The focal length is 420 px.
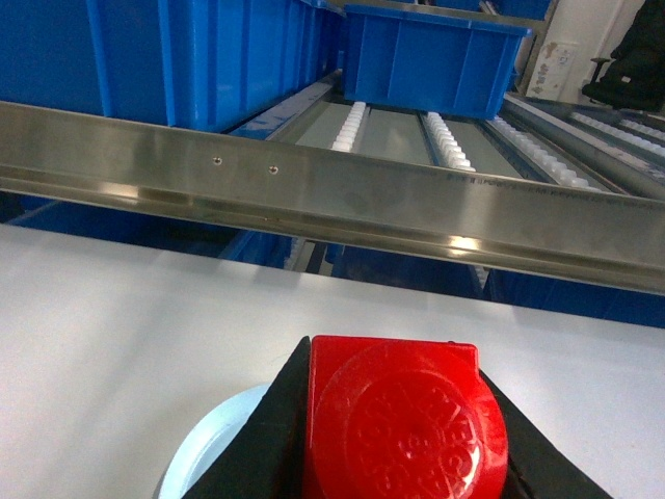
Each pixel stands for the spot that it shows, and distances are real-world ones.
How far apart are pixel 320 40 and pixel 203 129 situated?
22.53 inches

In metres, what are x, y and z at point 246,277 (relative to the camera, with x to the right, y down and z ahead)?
(-0.114, 0.024, 0.511)

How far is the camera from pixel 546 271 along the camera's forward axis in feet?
1.410

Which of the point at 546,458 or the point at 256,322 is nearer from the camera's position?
the point at 546,458

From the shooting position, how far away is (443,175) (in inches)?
15.55

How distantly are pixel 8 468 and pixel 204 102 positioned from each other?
1.156ft

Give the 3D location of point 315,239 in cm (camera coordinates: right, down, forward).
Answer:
(-2.6, -1.8, 43.7)

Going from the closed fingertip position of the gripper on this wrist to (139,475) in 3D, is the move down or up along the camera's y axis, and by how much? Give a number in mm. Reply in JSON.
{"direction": "down", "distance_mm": 148}

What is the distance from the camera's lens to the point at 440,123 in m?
0.762

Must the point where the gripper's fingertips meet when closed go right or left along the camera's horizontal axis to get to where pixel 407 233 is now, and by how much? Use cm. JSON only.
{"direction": "right", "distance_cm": 6.3}

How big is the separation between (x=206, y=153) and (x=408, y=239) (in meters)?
0.224

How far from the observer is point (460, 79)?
2.716 feet

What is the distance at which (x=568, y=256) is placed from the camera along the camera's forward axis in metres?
0.430

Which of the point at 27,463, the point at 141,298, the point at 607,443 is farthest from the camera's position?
the point at 141,298

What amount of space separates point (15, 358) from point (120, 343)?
91mm

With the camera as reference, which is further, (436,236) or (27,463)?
(436,236)

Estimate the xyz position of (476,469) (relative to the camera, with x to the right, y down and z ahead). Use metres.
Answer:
(0.020, 0.031, 0.061)

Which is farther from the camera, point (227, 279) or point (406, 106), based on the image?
point (406, 106)

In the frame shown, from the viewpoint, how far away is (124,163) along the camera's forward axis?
420 mm

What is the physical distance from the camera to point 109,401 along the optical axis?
1.203 ft

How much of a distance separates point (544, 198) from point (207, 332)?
1.202 ft

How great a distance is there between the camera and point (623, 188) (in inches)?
22.04

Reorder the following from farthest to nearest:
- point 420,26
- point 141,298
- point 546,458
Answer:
point 420,26
point 141,298
point 546,458

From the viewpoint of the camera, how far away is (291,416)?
6.8cm

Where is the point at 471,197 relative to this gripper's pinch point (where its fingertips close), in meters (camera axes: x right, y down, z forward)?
(0.119, -0.082, 0.303)

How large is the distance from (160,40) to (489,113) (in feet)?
2.289

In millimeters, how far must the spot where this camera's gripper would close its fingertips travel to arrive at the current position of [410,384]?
36
